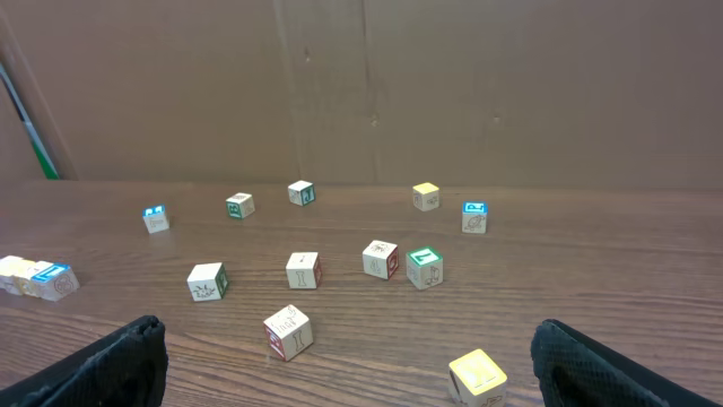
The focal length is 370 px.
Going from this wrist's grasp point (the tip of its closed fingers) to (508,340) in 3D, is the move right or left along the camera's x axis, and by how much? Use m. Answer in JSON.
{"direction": "right", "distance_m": 0.130}

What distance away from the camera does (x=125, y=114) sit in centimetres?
74.6

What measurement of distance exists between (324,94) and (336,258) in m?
0.28

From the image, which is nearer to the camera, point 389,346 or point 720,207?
point 389,346

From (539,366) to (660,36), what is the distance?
529 mm

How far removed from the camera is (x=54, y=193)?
767 millimetres

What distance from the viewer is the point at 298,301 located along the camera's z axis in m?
0.39

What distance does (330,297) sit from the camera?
0.39 m

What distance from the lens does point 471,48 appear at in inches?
19.66

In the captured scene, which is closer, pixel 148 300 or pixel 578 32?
pixel 148 300

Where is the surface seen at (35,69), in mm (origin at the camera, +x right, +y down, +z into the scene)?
(-675, -276, 760)

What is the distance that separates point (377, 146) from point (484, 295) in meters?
0.32

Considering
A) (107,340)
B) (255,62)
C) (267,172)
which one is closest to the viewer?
(107,340)

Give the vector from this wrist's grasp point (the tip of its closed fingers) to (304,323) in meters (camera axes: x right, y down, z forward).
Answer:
(-0.047, 0.071, 0.223)

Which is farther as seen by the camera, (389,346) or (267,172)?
(267,172)

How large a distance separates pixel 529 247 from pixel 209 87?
58.1 cm

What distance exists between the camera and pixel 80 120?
0.79m

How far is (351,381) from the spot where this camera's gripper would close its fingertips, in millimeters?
226

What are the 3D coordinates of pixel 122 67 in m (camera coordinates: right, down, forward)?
(-0.450, -0.256, 0.692)

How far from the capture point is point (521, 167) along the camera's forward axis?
556 mm

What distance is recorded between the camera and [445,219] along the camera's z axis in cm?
50.9

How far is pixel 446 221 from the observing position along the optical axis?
19.91 inches

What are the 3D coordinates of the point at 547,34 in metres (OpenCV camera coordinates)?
(0.243, -0.215, 0.467)

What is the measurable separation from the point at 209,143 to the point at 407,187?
1.305ft

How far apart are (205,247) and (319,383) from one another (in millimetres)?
291

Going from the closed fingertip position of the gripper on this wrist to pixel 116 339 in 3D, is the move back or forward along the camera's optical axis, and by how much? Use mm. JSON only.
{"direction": "back", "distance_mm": 18}

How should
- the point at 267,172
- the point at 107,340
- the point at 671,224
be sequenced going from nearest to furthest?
the point at 107,340 → the point at 671,224 → the point at 267,172
